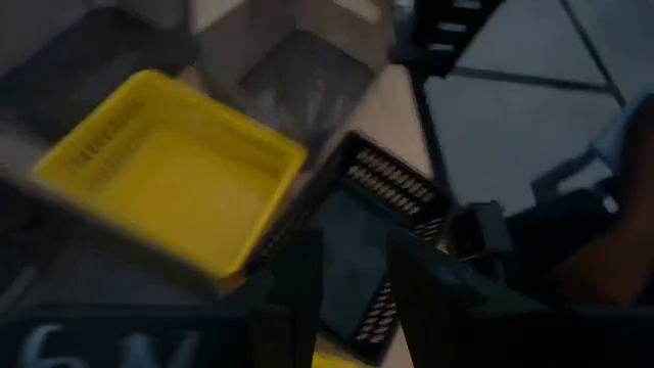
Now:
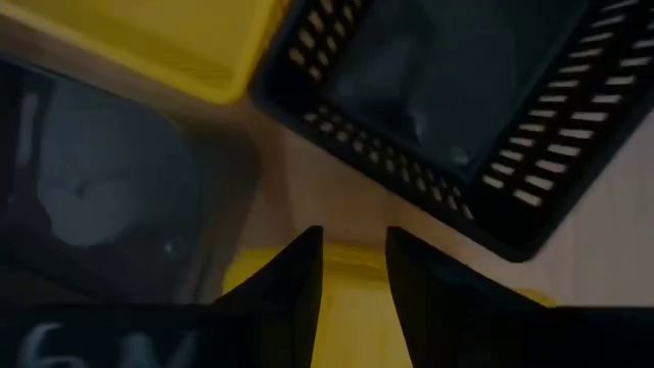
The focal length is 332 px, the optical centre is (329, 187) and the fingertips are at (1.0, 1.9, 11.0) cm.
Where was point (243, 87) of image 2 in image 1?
[239, 266]
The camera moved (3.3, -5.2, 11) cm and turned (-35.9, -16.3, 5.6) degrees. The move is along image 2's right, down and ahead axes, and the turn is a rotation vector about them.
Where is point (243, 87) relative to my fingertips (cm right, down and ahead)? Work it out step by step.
In image 1: (239, 266)
Lens distortion: small
Corrected for the turn = (239, 266) rotated by (35.9, 16.3, -5.6) degrees = (334, 53)
Disparity in x = 334 - 243 = 91 px
Pixels from centre = 334 - 329 = 5 px
Depth = (focal length * move right - pixels from centre * move ahead) / disparity = (332 * 3.3 - 5 * 11) / 91 = (1095.6 - 55) / 91 = 1040.6 / 91 = 11.4 cm
Right of the camera = (x - centre x) * depth / focal length = (243 - 329) * 11.4 / 332 = -3.0 cm
Down from the camera = (y - centre y) * depth / focal length = (87 - 187) * 11.4 / 332 = -3.4 cm
Offset = (right, down, depth) - fingertips = (-3.0, -3.4, 11.4) - (1.0, 1.9, 11.0) = (-4.0, -5.3, 0.4) cm
Between the fingers? no
